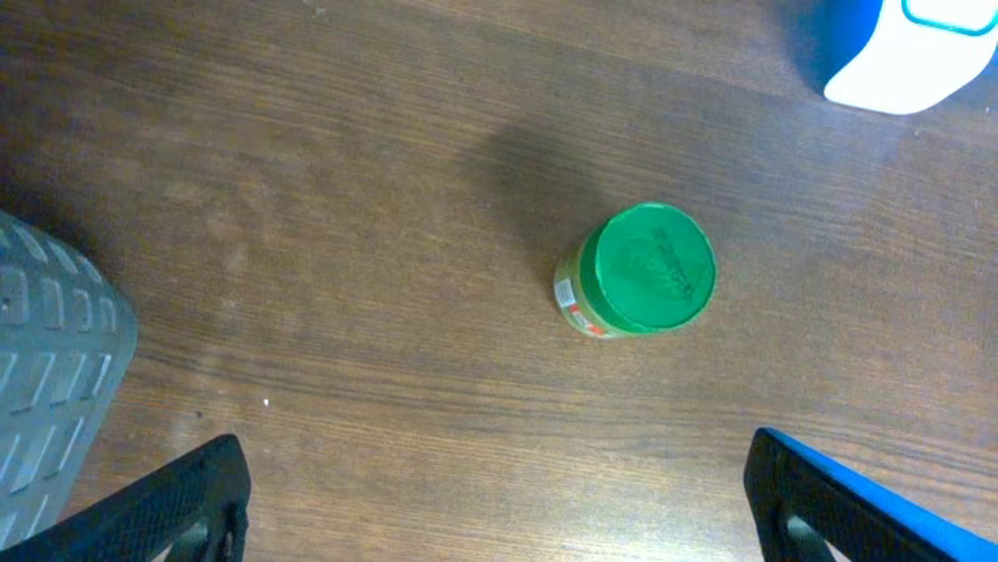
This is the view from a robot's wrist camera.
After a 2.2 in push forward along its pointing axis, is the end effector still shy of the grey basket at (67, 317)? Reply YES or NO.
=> YES.
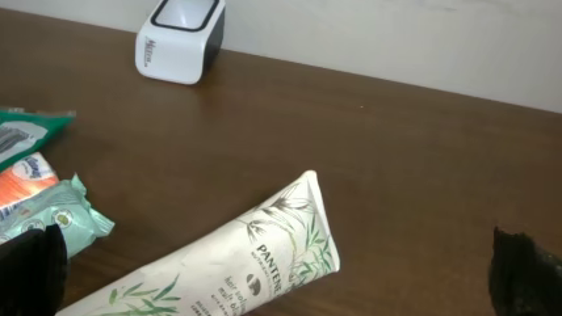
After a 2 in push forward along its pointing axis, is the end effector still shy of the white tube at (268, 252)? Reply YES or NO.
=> YES.
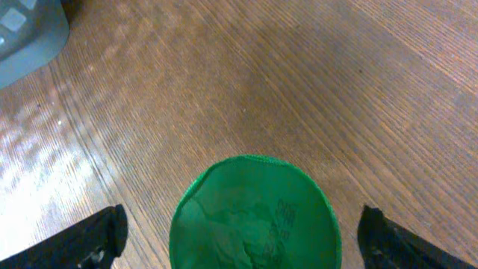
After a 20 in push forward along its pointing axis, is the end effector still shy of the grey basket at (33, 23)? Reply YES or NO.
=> NO.
